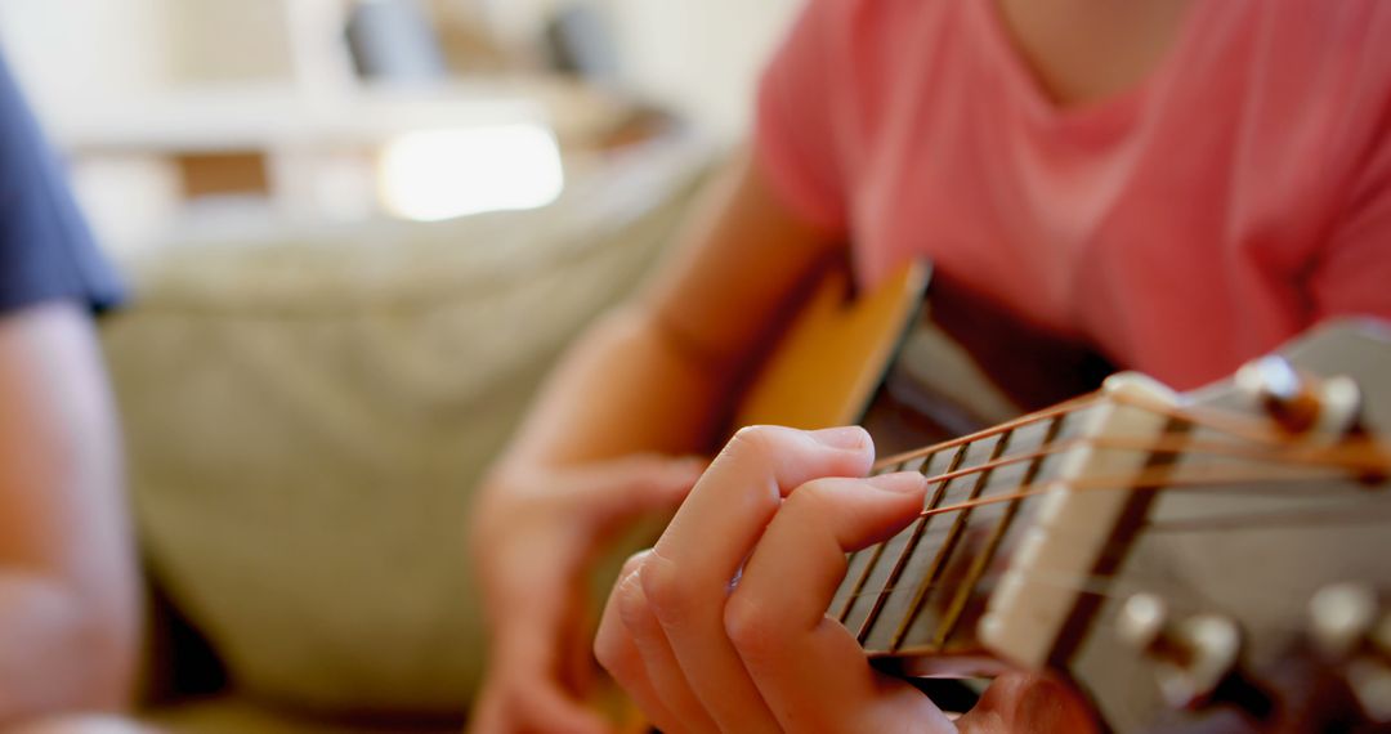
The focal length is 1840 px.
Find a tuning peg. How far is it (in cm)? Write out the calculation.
Pixel: (1181, 648)
Edge pixels: (1125, 607), (1226, 680)
Size in pixels = sqrt((1226 - 1125)^2 + (680 - 607)^2) = 125 px
Actual size: about 1.9 cm
Depth = focal length * actual size / size in pixels = 1840 * 1.9 / 125 = 28.0 cm
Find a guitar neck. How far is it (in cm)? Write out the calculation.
Pixel: (961, 537)
Edge pixels: (867, 650), (1081, 401)
Size in pixels = sqrt((1081 - 867)^2 + (650 - 401)^2) = 328 px
Actual size: about 5.6 cm
Depth = focal length * actual size / size in pixels = 1840 * 5.6 / 328 = 31.4 cm
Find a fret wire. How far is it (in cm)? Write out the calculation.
Pixel: (991, 546)
Edge pixels: (935, 644), (1060, 416)
Size in pixels = sqrt((1060 - 935)^2 + (644 - 416)^2) = 260 px
Actual size: about 4.3 cm
Depth = focal length * actual size / size in pixels = 1840 * 4.3 / 260 = 30.4 cm
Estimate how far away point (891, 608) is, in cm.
31.9
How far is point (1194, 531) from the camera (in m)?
0.284
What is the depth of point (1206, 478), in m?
0.284
